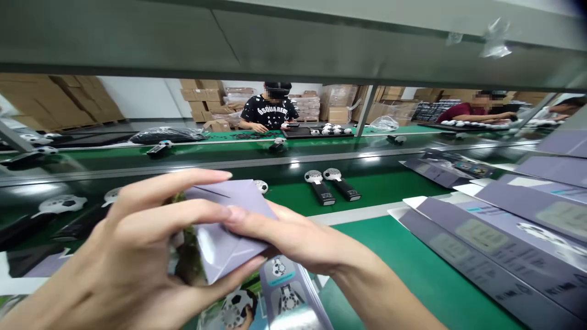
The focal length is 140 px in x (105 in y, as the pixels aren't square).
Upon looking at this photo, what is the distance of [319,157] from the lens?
1318mm

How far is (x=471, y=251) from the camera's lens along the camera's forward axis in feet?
0.804

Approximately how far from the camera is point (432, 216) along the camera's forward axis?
303 mm

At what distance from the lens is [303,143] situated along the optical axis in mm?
1239

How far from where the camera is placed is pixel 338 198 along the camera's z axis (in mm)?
429

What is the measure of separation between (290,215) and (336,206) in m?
0.309

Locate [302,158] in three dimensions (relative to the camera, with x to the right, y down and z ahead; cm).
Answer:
(3.7, -4.9, 133.5)

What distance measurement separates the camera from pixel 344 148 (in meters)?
1.249

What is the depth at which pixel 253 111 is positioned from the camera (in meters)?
1.233

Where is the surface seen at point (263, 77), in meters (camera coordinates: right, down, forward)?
(-0.243, -0.786, 0.993)

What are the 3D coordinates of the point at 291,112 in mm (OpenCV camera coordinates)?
(-63, -650, 1407)

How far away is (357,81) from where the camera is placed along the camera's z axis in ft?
3.136

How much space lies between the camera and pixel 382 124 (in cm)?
143.6
